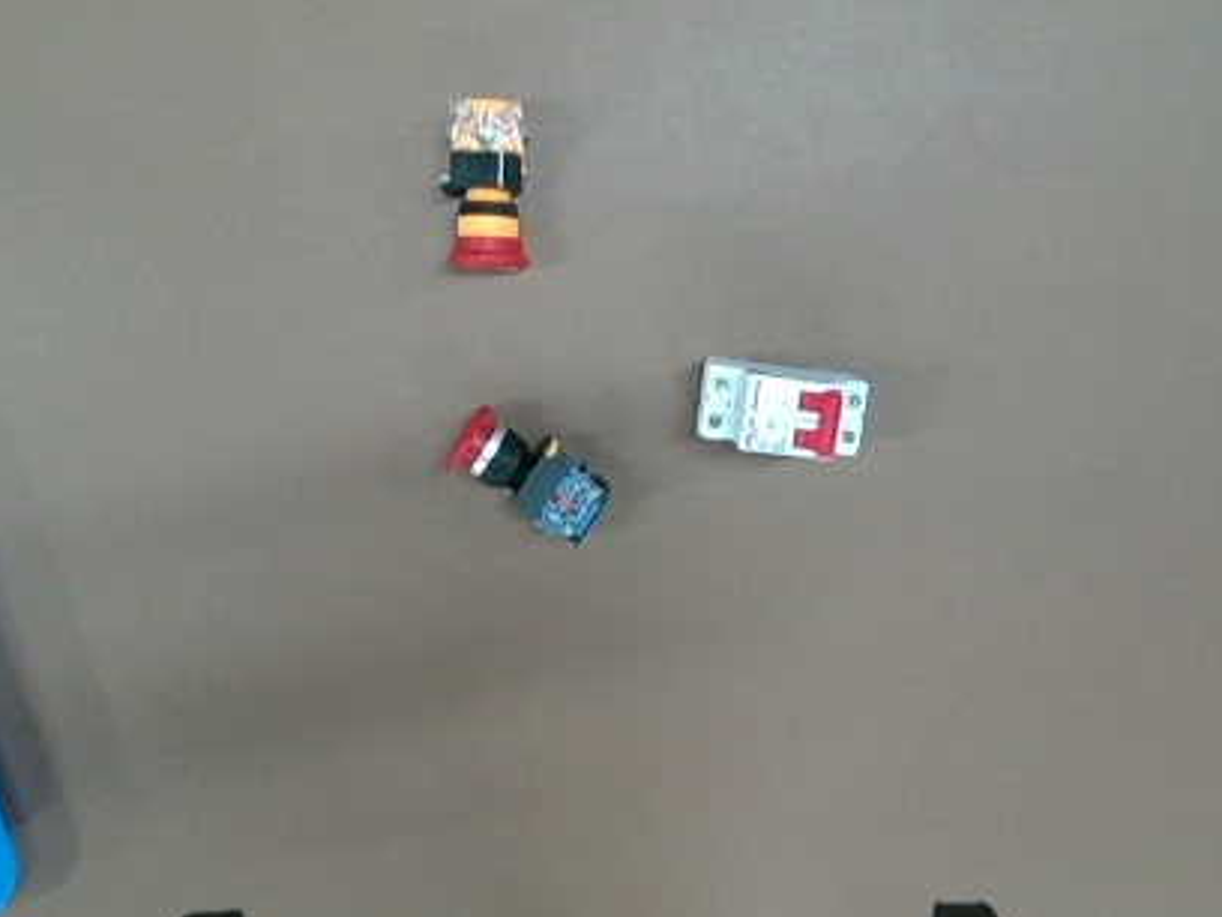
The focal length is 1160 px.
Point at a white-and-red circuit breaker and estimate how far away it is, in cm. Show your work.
Location: (759, 409)
Opposite edges: (702, 400), (865, 422)
Span in the image = sqrt((865 - 702)**2 + (422 - 400)**2) = 164 px
Actual span ~ 7.8 cm
Distance from the camera = focal length * actual span / span in the image = 1160 * 7.8 / 164 = 55.2 cm
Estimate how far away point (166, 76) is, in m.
0.55
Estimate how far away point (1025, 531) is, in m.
0.61
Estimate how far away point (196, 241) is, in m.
0.56
